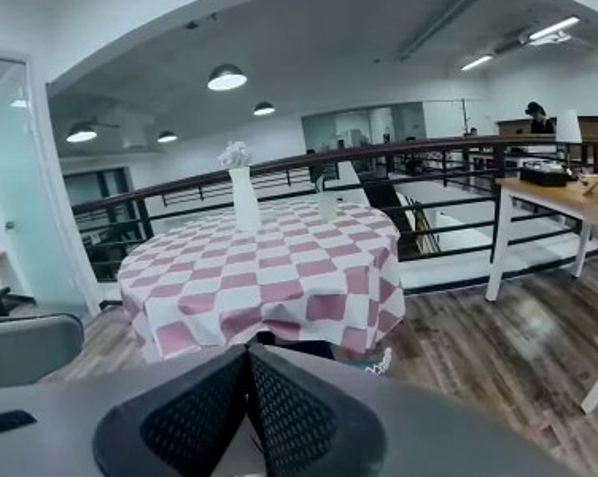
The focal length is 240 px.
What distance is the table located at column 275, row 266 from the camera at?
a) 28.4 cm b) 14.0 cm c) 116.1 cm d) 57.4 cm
d)
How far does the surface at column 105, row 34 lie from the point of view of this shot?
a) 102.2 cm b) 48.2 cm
a)
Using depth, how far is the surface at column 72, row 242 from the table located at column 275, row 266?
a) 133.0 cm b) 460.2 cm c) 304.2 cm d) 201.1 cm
d)
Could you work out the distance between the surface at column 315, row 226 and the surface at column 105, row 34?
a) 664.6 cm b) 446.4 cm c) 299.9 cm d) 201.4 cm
d)
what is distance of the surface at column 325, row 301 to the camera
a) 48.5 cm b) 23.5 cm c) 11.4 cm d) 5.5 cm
a)
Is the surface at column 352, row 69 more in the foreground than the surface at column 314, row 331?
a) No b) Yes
a)
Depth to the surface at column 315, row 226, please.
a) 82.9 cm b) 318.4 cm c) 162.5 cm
a)
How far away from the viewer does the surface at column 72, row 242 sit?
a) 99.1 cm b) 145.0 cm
b)
